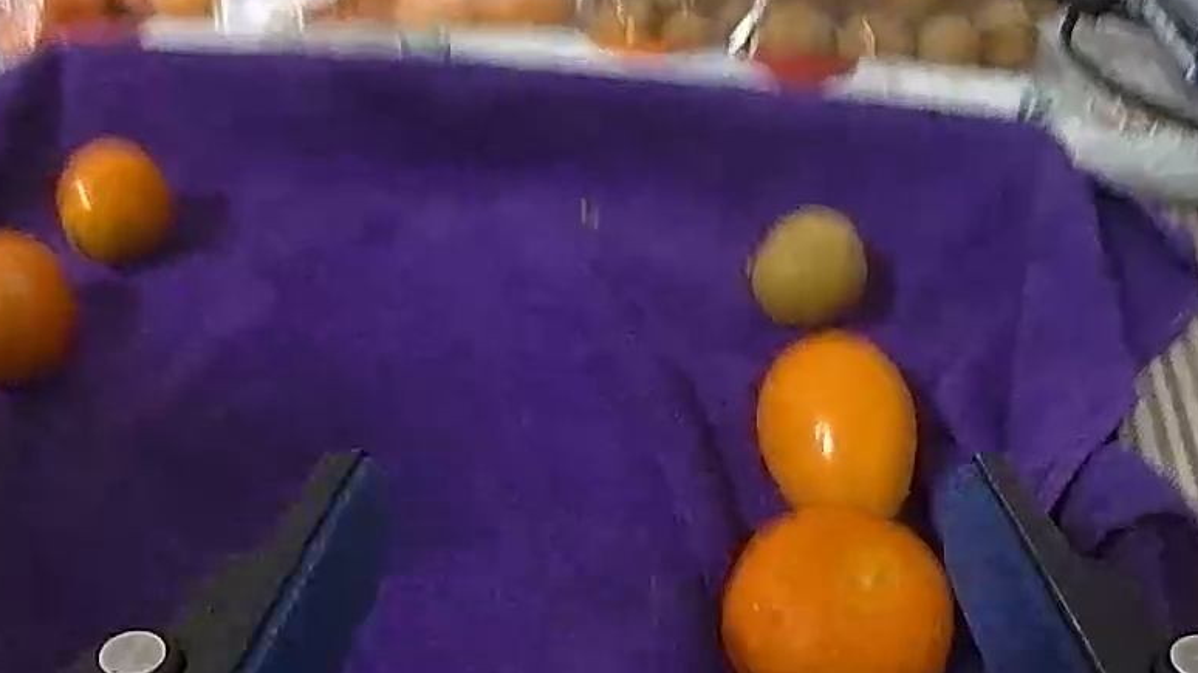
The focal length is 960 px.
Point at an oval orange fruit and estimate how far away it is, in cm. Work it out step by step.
Position in the image: (835, 421)
Edges: (755, 412), (918, 431)
Span in pixels = √((918 − 755)² + (431 − 412)²) = 164 px
Real span ≈ 3.2 cm
Depth = focal length × real span ÷ span in pixels = 960 × 3.2 ÷ 164 = 18.7 cm
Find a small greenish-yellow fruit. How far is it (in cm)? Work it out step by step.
Position in the image: (807, 263)
Edges: (759, 303), (858, 237)
Span in pixels = √((858 − 759)² + (303 − 237)²) = 119 px
Real span ≈ 2.7 cm
Depth = focal length × real span ÷ span in pixels = 960 × 2.7 ÷ 119 = 21.8 cm
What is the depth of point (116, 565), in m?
0.167
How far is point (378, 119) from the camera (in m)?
0.265
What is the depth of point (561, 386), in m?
0.210
